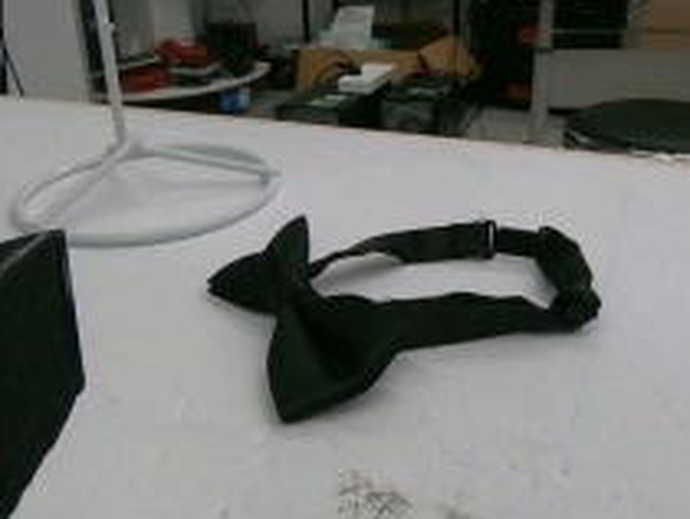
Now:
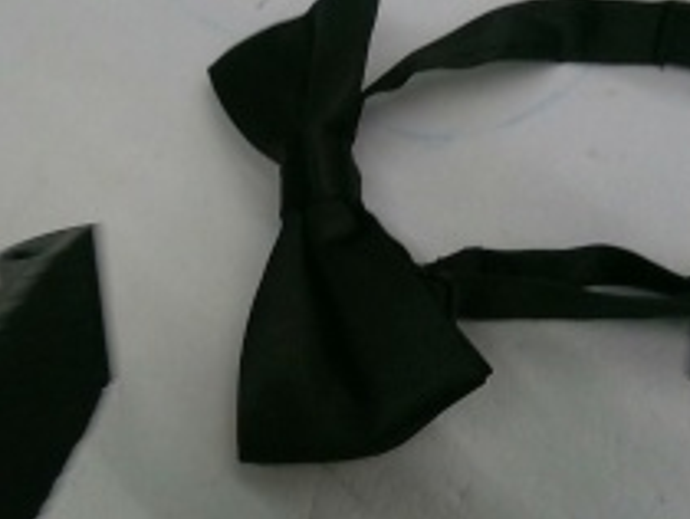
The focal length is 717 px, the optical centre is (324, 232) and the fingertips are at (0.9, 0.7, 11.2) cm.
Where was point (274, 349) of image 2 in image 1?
[290, 361]
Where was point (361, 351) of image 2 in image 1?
[344, 339]
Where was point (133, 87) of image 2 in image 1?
[154, 299]
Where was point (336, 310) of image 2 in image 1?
[325, 330]
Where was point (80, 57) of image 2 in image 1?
[114, 292]
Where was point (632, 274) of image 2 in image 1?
[478, 300]
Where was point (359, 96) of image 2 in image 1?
[307, 269]
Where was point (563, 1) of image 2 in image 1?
[401, 233]
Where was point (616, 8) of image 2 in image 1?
[427, 232]
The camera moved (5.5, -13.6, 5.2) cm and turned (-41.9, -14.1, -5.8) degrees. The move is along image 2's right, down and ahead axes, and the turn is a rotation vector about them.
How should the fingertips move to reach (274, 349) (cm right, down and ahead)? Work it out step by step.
Same point in image 1: (290, 361)
Lens distortion: small
Corrected for the turn = (290, 361) rotated by (41.9, 14.1, 5.8) degrees = (502, -211)
Parallax in y = -211 − 349 = -560 px
Pixels from centre = -211 − 232 = -443 px
Depth = (focal length × move down − pixels from centre × move ahead) ÷ parallax = (717 × (-13.6) − (-443) × 5.2) ÷ (-560) = (-9751.2 − (-2303.6)) ÷ (-560) = -7447.6 ÷ (-560) = 13.3 cm
Right of the camera = (x − centre x) × depth ÷ focal length = (274 − 324) × 13.3 ÷ 717 = -0.9 cm
Down from the camera = (y − centre y) × depth ÷ focal length = (349 − 232) × 13.3 ÷ 717 = 2.2 cm
From the fingertips = (right, down, depth) − fingertips = (-0.9, 2.2, 13.3) − (0.9, 0.7, 11.2) = (-1.8, 1.5, 2.1) cm
Between the fingers? no
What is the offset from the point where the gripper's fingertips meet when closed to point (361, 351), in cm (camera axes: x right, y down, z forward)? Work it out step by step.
Same point in image 1: (344, 339)
Lens distortion: small
Corrected for the turn = (344, 339) rotated by (41.9, 14.1, 5.8) degrees = (574, -238)
Parallax in y = -238 − 351 = -589 px
Pixels from centre = -238 − 232 = -470 px
Depth = (focal length × move down − pixels from centre × move ahead) ÷ parallax = (717 × (-13.6) − (-470) × 5.2) ÷ (-589) = (-9751.2 − (-2444)) ÷ (-589) = -7307.2 ÷ (-589) = 12.4 cm
Right of the camera = (x − centre x) × depth ÷ focal length = (361 − 324) × 12.4 ÷ 717 = 0.6 cm
Down from the camera = (y − centre y) × depth ÷ focal length = (351 − 232) × 12.4 ÷ 717 = 2.1 cm
From the fingertips = (right, down, depth) − fingertips = (0.6, 2.1, 12.4) − (0.9, 0.7, 11.2) = (-0.3, 1.4, 1.2) cm
Between the fingers? maybe
